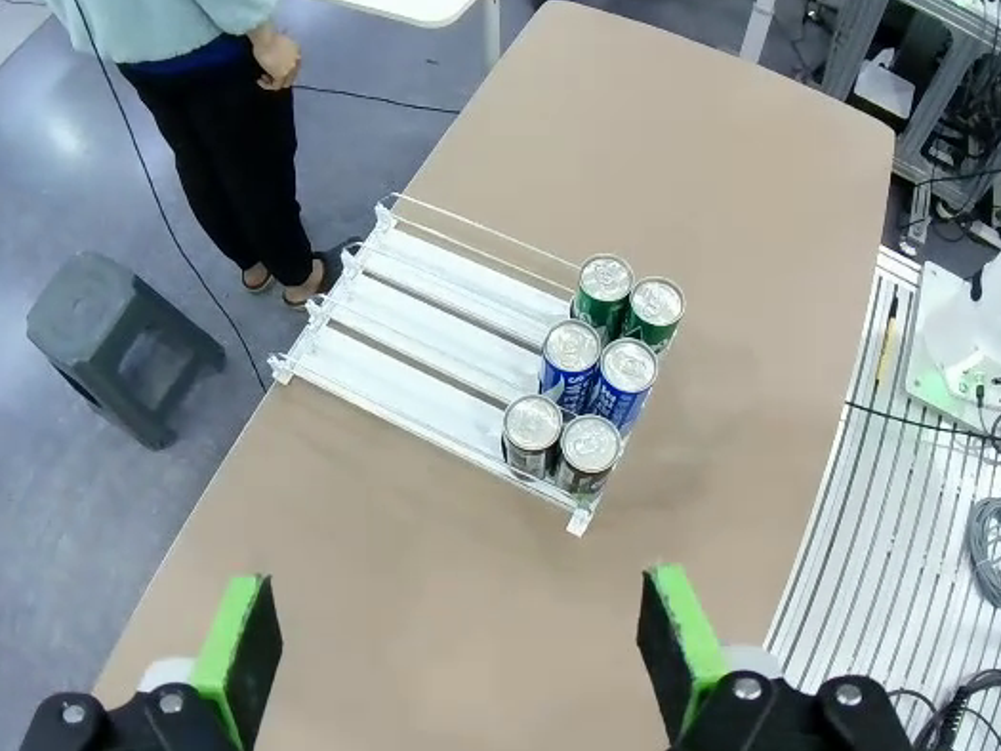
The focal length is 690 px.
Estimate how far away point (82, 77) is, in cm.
234.0
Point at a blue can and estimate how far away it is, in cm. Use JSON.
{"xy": [574, 345], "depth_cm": 59.6}
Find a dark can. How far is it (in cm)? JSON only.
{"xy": [531, 420], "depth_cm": 59.0}
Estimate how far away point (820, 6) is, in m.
2.225
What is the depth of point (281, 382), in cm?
75.4
